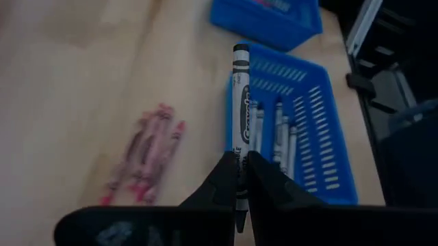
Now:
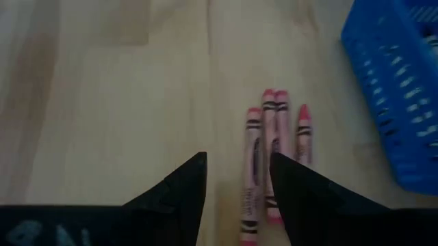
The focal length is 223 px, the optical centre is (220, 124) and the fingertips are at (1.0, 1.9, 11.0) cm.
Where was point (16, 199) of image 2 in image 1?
out of view
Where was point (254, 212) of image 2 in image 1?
[118, 177]
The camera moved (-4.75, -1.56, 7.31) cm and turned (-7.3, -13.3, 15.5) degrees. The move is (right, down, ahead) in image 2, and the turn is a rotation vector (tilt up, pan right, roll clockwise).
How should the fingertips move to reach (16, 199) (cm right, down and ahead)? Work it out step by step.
Match in image 1: out of view, so can't triangulate
Estimated depth ~ 12.7 cm
Right of the camera ~ -11.8 cm
Down from the camera ~ 4.3 cm
From the fingertips = (right, down, depth) - fingertips = (-11.8, 4.3, 12.7) - (1.0, 1.9, 11.0) = (-12.8, 2.4, 1.7) cm
Would the fingertips close on that exact spot? no
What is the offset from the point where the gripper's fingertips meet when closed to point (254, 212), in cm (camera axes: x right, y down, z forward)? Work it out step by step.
Match in image 1: (118, 177)
Lens distortion: small
Without the rotation = (118, 177) rotated by (7.3, 13.3, -15.5) degrees = (189, 162)
Disparity in x = 189 - 254 = -65 px
Pixels from centre = 189 - 220 = -31 px
Depth = (focal length * move right - pixels from centre * move ahead) / disparity = (223 * (-4.75) - (-31) * 7.31) / (-65) = (-1059.25 - (-226.61)) / (-65) = -832.64 / (-65) = 12.8 cm
Right of the camera = (x - centre x) * depth / focal length = (254 - 220) * 12.8 / 223 = 2.0 cm
Down from the camera = (y - centre y) * depth / focal length = (212 - 124) * 12.8 / 223 = 5.1 cm
From the fingertips = (right, down, depth) - fingertips = (2.0, 5.1, 12.8) - (1.0, 1.9, 11.0) = (1.0, 3.2, 1.8) cm
Would the fingertips close on that exact spot? no
